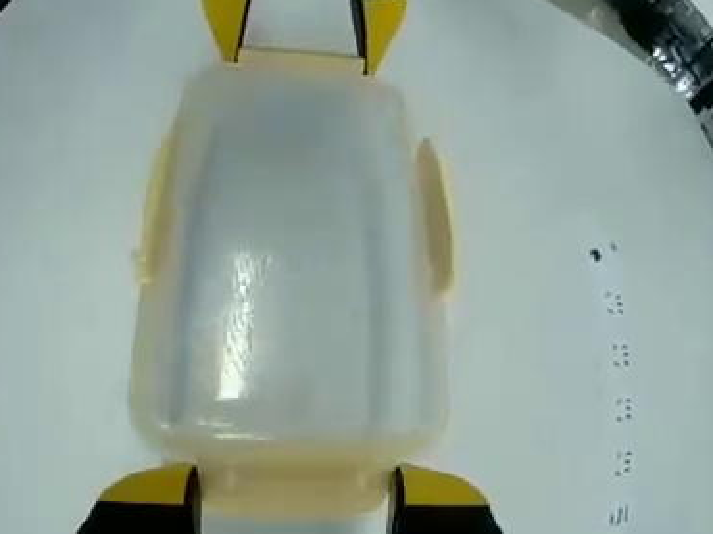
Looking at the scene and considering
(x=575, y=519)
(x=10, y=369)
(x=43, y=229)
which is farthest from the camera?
(x=575, y=519)

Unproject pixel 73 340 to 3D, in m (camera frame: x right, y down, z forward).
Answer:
(-0.144, 0.039, 0.169)

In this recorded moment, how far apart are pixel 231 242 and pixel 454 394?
14.9cm

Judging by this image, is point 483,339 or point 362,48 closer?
point 362,48

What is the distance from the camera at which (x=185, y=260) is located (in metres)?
0.19

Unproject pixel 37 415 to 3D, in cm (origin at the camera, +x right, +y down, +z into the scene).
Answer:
(-15.8, 7.8, 14.8)

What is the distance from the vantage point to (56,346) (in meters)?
0.17

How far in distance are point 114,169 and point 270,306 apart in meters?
0.13

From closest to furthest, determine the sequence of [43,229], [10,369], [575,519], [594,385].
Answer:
[10,369], [43,229], [575,519], [594,385]

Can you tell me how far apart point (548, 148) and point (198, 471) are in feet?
1.20

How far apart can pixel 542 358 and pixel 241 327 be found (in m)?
0.19

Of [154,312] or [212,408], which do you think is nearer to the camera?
[212,408]

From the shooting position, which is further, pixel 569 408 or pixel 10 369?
pixel 569 408

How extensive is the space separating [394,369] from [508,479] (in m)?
0.10

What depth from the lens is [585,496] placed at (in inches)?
8.67

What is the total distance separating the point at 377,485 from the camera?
11.2cm

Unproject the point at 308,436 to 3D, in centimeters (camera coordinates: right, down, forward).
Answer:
(-2.0, 7.7, 17.1)

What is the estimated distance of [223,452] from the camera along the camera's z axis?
0.16m

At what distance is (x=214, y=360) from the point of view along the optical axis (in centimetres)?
17.0

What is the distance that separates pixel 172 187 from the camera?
0.669 feet

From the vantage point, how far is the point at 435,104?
308 millimetres

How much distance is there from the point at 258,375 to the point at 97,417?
0.286 ft

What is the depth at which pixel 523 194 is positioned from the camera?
297 mm
